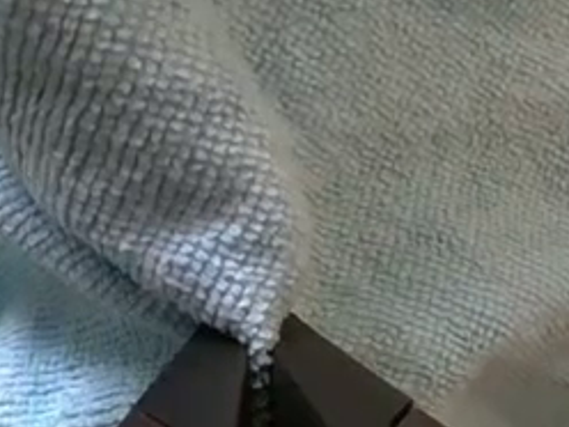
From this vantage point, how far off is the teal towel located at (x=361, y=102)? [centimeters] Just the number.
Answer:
12.9
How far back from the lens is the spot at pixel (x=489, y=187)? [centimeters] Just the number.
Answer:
14.1
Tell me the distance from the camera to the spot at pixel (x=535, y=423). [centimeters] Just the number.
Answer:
16.0
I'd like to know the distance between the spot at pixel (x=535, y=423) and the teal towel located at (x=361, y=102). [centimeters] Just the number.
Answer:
7.9
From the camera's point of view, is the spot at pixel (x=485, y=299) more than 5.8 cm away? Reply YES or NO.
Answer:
YES
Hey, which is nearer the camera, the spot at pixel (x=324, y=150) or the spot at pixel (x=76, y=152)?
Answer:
spot at pixel (x=76, y=152)
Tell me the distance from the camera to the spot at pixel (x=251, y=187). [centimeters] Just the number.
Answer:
9.8
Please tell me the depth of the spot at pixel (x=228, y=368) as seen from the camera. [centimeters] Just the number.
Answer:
8.5
